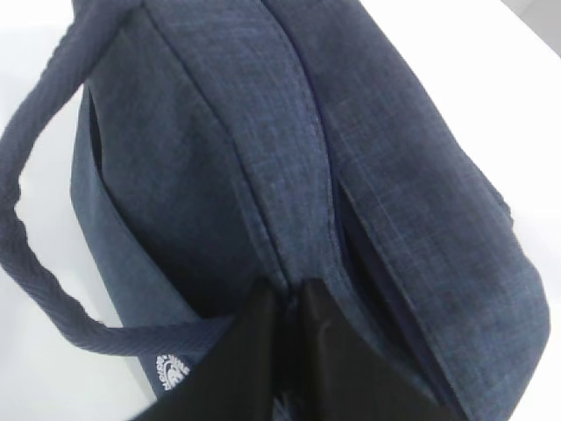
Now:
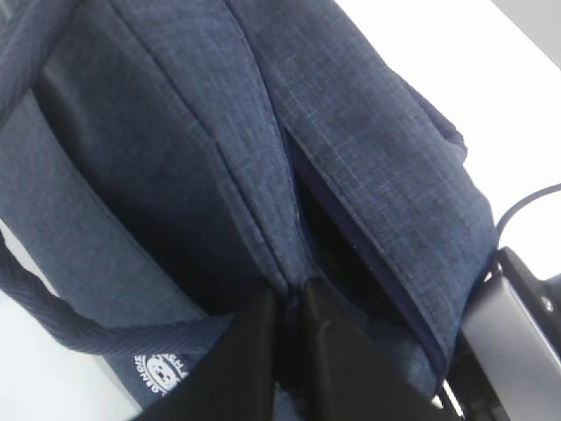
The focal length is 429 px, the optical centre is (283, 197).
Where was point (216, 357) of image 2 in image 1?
on the gripper
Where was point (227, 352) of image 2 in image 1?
on the gripper
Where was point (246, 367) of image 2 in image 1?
on the gripper
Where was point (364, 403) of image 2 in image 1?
on the gripper
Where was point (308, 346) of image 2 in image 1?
on the gripper
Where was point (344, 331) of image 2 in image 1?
on the gripper
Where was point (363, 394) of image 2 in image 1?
on the gripper
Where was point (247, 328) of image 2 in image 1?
on the gripper
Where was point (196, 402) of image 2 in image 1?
on the gripper
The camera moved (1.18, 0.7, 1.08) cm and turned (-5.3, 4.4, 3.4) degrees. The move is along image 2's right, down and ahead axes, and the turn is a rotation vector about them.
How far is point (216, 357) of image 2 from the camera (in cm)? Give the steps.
Same point in image 1: it moves with the camera, so can't triangulate
Depth by eye ≈ 8.0 cm
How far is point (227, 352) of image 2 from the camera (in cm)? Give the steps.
Same point in image 1: it moves with the camera, so can't triangulate
Depth by eye ≈ 8.2 cm
